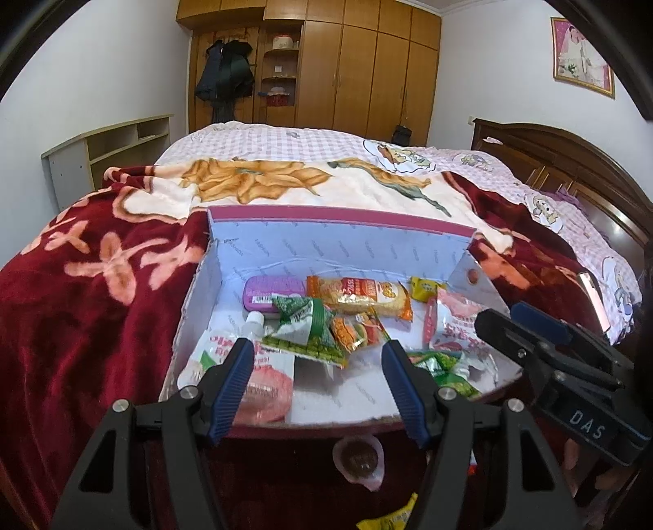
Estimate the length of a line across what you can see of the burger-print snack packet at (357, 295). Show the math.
True span ≈ 10.2 cm
Edges: (307, 290), (410, 302)
Span in the image = √((410 - 307)² + (302 - 290)²) = 104 px
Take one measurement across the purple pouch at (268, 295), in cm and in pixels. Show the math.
True span ≈ 5.7 cm
Edges: (243, 295), (305, 295)
Span in the image = 305 - 243 = 62 px
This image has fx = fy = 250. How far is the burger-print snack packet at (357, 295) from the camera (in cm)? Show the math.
Distance = focal length · true span / span in the image = 250 · 10.2 / 104 = 24.5 cm
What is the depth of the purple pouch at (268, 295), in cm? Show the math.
Distance = focal length · true span / span in the image = 250 · 5.7 / 62 = 23.0 cm
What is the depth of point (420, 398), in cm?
6.9
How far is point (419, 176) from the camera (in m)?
0.718
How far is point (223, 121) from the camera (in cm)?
258.4
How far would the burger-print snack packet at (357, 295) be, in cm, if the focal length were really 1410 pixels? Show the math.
Distance = focal length · true span / span in the image = 1410 · 10.2 / 104 = 138.3 cm
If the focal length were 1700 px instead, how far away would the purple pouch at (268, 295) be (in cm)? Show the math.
Distance = focal length · true span / span in the image = 1700 · 5.7 / 62 = 156.3 cm
